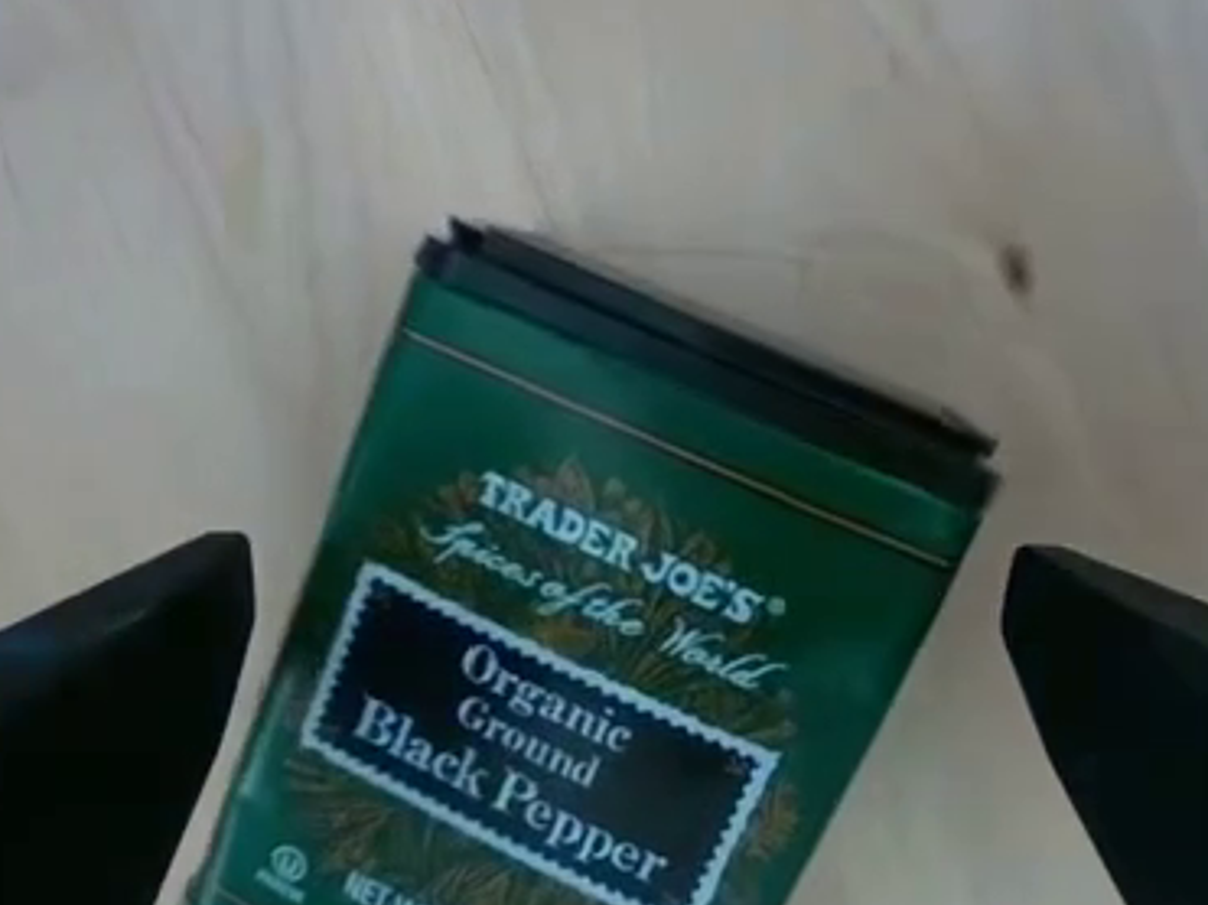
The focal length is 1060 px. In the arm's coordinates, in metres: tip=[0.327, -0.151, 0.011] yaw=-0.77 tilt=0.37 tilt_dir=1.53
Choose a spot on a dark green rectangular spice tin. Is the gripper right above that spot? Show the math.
Dark green rectangular spice tin: pixel (604, 678)
Where the gripper would land: (631, 595)
Error right in the picture ≈ 0.000 m
Error up in the picture ≈ -0.004 m
Picture right, in the arm's axes = (cos(yaw), sin(yaw)) = (cos(-0.77), sin(-0.77)) = (0.718, -0.696)
Picture up, in the arm's axes = (-sin(yaw), cos(yaw)) = (0.696, 0.718)
Move = error right × picture right + error up × picture up = 0.000 × (0.718, -0.696) + (-0.004) × (0.696, 0.718) = (-0.003, -0.003) m
Goal = tip + move = (0.327, -0.151) + (-0.003, -0.003) = (0.324, -0.154) m
Distance to move = √((-0.003)² + (-0.003)²) = 0.004 m
Lined up (within 0.02 m)? 0.004 < 0.02, so yes
